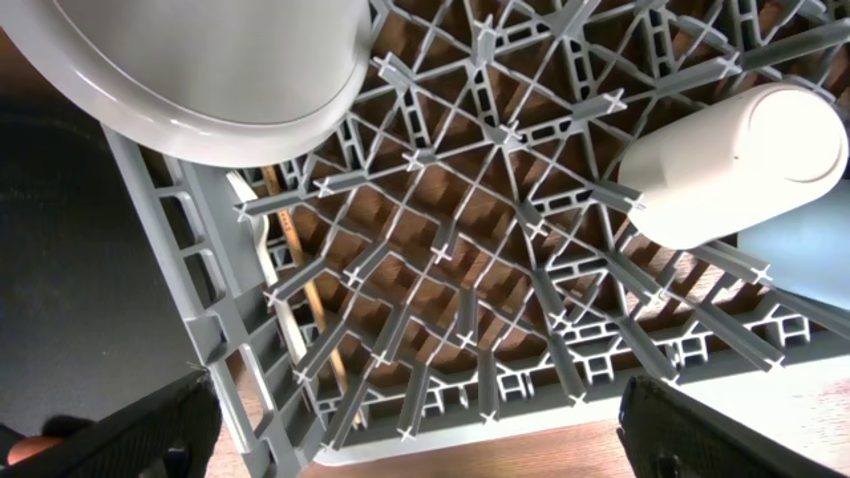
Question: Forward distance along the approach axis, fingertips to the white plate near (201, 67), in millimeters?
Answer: 134 mm

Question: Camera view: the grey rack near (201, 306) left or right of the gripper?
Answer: left

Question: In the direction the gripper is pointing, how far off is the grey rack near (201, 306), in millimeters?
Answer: 156 mm

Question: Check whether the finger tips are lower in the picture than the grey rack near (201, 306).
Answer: yes

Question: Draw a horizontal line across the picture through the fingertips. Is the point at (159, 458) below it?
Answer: yes

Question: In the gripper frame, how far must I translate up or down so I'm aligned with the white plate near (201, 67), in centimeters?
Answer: 6.1 cm up

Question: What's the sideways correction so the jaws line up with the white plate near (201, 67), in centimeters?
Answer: 10.0 cm left

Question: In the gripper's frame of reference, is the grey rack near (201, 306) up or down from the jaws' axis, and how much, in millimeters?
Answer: 80 mm down

